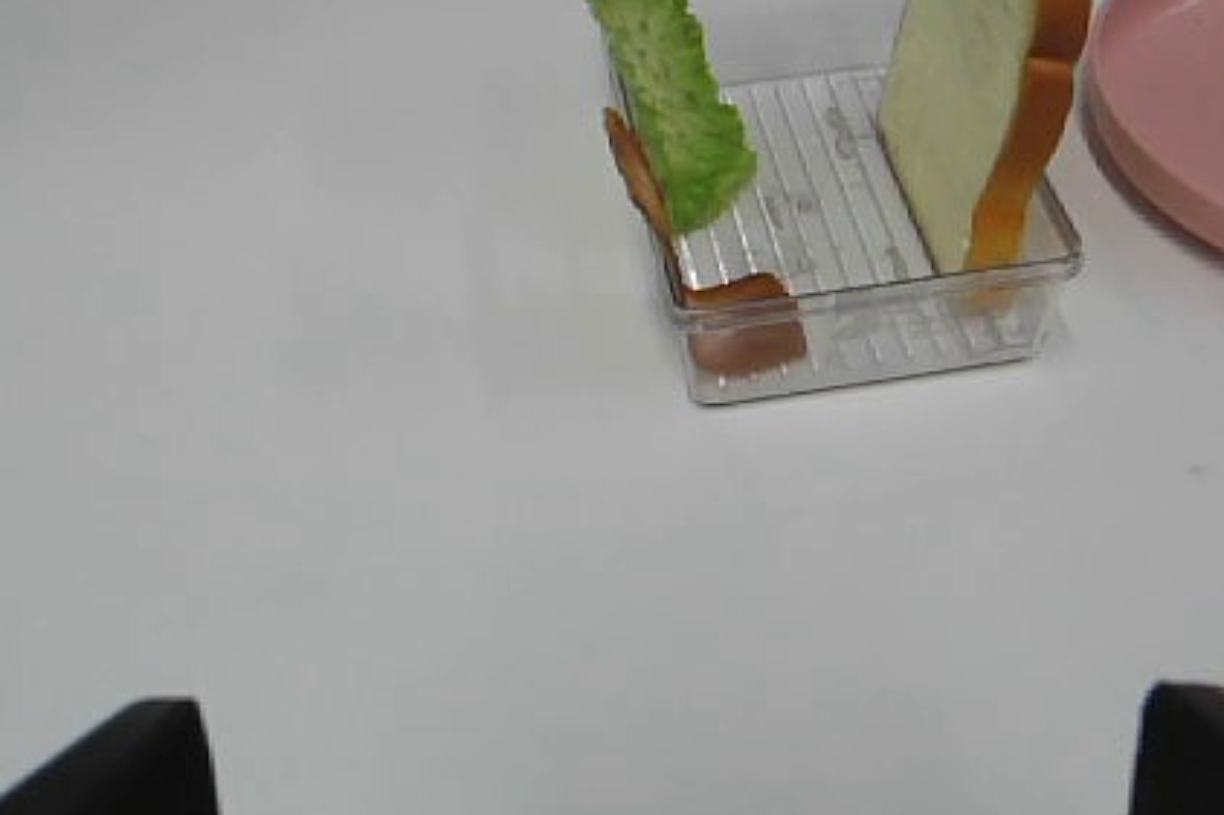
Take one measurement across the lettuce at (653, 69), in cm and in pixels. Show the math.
Actual span ≈ 3.0 cm
Edge pixels: (621, 82), (703, 51)
Span in pixels = sqrt((703 - 621)^2 + (82 - 51)^2) = 88 px
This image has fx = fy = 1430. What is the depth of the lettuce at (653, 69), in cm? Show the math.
Depth = focal length * actual span / span in pixels = 1430 * 3.0 / 88 = 48.8 cm
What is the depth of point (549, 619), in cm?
42.6
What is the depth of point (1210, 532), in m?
0.44
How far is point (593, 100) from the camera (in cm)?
59.3
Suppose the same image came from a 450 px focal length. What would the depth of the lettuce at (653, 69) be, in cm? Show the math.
Depth = focal length * actual span / span in pixels = 450 * 3.0 / 88 = 15.3 cm
